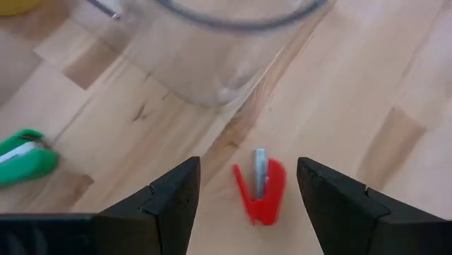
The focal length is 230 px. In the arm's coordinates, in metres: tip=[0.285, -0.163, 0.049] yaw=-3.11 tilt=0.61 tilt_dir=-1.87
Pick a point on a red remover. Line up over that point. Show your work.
Red remover: pixel (260, 191)
Going straight down, the gripper lands at: (223, 174)
Error right in the picture ≈ 0.024 m
Error up in the picture ≈ -0.013 m
Picture right, in the arm's axes = (cos(yaw), sin(yaw)) = (cos(-3.11), sin(-3.11)) = (-1.000, -0.032)
Picture up, in the arm's axes = (-sin(yaw), cos(yaw)) = (0.032, -1.000)
Move = error right * picture right + error up * picture up = 0.024 * (-1.000, -0.032) + (-0.013) * (0.032, -1.000) = (-0.024, 0.012) m
Target = tip + move = (0.285, -0.163) + (-0.024, 0.012) = (0.261, -0.151) m
Length of the move = sqrt((-0.024)^2 + 0.012^2) = 0.027 m
Already lined up (within 0.02 m)? 0.027 >= 0.02, so no
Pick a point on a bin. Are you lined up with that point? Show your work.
Bin: pixel (211, 57)
Going straight down, the gripper lands at: (223, 174)
Error right in the picture ≈ -0.011 m
Error up in the picture ≈ 0.089 m
Picture right, in the arm's axes = (cos(yaw), sin(yaw)) = (cos(-3.11), sin(-3.11)) = (-1.000, -0.032)
Picture up, in the arm's axes = (-sin(yaw), cos(yaw)) = (0.032, -1.000)
Move = error right * picture right + error up * picture up = -0.011 * (-1.000, -0.032) + 0.089 * (0.032, -1.000) = (0.014, -0.089) m
Target = tip + move = (0.285, -0.163) + (0.014, -0.089) = (0.299, -0.252) m
Length of the move = sqrt(0.014^2 + (-0.089)^2) = 0.090 m
Lined up (within 0.02 m)? 0.090 >= 0.02, so no
